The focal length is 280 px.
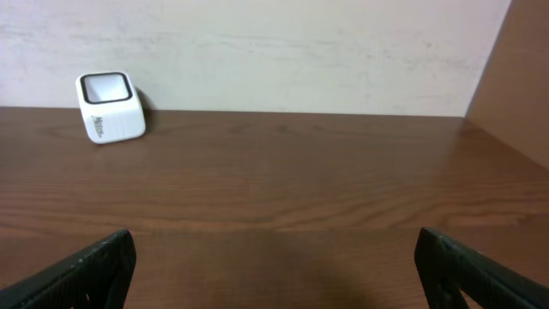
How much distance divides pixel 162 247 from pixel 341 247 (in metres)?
0.19

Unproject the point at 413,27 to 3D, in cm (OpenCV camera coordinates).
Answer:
(28.6, -25.3, 55.7)

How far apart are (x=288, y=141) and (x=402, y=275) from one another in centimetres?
29.2

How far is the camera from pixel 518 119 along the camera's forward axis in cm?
54.0

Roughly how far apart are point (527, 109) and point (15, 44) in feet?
3.15

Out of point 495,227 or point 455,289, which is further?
point 495,227

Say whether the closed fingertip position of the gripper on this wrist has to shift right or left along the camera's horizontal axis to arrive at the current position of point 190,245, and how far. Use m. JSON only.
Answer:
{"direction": "left", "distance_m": 0.085}

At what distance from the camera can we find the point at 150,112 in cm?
57.6

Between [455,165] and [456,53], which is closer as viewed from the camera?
[455,165]

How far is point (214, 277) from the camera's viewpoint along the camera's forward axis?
0.26 metres

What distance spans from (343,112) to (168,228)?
0.46m

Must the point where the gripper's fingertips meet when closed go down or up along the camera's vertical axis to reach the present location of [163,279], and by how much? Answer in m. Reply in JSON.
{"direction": "down", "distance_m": 0.083}

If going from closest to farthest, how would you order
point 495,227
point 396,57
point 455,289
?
1. point 455,289
2. point 495,227
3. point 396,57

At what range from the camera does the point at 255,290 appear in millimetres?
254

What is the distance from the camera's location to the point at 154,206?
0.34 metres

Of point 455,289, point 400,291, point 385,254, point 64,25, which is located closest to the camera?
point 455,289

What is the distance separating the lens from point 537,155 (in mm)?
506

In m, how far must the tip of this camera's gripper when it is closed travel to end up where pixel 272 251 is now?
0.21

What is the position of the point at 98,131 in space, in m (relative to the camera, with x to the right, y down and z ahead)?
(-0.278, -0.035, 0.442)

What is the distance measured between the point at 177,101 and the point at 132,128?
14.3 centimetres

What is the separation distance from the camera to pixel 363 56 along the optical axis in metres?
0.58

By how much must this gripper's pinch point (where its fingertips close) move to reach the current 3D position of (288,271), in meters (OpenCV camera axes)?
(0.017, 0.081, 0.178)

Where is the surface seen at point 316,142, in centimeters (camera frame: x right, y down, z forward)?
(8.1, -2.1, 51.3)

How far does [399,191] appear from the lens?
15.67 inches

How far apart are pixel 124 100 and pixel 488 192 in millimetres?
587

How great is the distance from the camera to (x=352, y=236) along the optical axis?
0.32 m

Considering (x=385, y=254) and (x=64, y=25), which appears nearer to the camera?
(x=385, y=254)
